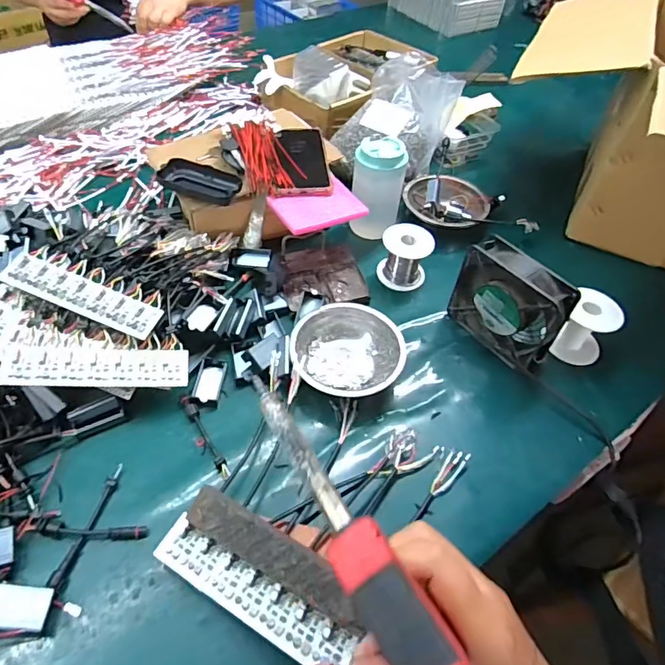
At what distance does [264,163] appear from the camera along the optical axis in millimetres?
638

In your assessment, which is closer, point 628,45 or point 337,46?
point 628,45

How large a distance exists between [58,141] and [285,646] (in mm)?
827

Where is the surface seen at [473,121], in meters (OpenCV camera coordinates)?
(0.264, -0.407, 0.893)

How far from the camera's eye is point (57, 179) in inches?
29.01

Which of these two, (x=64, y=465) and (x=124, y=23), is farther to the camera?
(x=124, y=23)

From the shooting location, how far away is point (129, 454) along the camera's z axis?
1.637 feet

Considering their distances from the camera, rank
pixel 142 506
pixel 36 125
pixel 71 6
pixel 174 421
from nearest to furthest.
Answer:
pixel 142 506 < pixel 174 421 < pixel 36 125 < pixel 71 6

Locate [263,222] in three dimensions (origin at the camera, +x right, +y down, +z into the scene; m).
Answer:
(-0.098, -0.156, 0.646)

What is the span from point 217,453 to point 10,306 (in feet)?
0.898

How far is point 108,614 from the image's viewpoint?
0.418 metres

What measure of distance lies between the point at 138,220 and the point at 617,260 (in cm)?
70.2

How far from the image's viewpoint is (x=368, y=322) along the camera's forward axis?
0.591 metres

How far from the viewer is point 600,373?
1.991ft

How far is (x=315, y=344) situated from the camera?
1.962 feet

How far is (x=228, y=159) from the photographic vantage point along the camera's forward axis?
64.5 centimetres

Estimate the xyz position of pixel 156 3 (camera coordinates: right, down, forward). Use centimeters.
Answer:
(-39.2, -72.9, 95.6)

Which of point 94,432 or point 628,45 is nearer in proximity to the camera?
point 94,432

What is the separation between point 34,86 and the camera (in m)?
0.845

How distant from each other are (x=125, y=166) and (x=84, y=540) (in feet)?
1.913

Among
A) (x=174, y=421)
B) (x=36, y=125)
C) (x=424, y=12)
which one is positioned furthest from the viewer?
(x=424, y=12)

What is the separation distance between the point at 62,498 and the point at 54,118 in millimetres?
680

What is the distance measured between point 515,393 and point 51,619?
0.497 metres
